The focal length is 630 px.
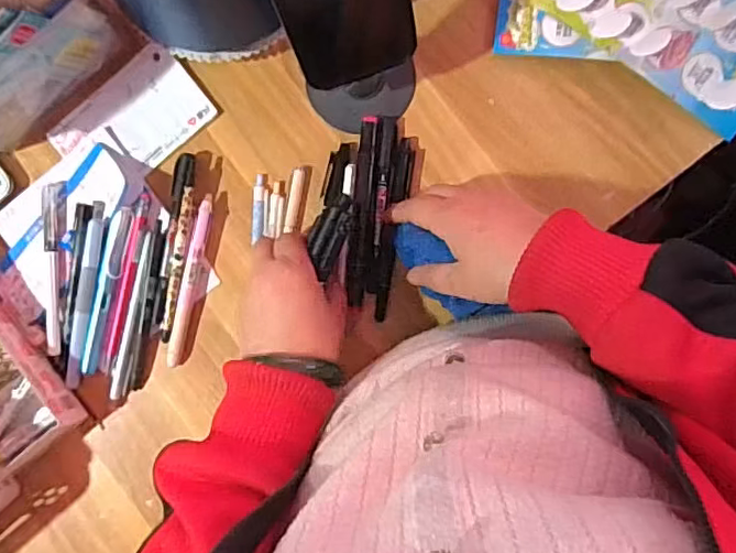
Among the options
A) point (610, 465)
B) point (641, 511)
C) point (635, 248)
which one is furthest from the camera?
point (635, 248)

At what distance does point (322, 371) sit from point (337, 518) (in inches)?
6.83

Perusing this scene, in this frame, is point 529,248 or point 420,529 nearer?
point 420,529

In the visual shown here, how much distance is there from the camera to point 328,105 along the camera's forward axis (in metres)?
0.503

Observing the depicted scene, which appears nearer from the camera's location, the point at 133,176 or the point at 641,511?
the point at 641,511

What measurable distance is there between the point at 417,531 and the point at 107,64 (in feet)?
1.452

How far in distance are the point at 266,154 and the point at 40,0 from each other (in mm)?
185

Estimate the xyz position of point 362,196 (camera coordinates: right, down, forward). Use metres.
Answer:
(-0.004, -0.063, 0.493)

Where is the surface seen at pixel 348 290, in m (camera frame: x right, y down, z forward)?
(-0.016, 0.011, 0.499)

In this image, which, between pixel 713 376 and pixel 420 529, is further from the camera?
pixel 713 376

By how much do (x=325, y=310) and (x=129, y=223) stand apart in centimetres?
18.3

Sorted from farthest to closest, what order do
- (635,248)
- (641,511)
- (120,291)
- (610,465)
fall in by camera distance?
(120,291) → (635,248) → (610,465) → (641,511)

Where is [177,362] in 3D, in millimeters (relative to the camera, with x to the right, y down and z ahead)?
(-156, 71, 512)

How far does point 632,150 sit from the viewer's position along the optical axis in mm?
494

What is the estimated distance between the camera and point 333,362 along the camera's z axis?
1.425 feet

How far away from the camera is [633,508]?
21.5cm

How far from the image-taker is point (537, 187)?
19.68 inches

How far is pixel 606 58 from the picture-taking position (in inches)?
18.84

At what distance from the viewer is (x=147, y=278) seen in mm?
505

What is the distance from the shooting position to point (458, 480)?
0.245m

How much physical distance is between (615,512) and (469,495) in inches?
2.05

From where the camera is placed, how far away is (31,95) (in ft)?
1.600

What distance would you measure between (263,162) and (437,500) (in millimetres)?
344
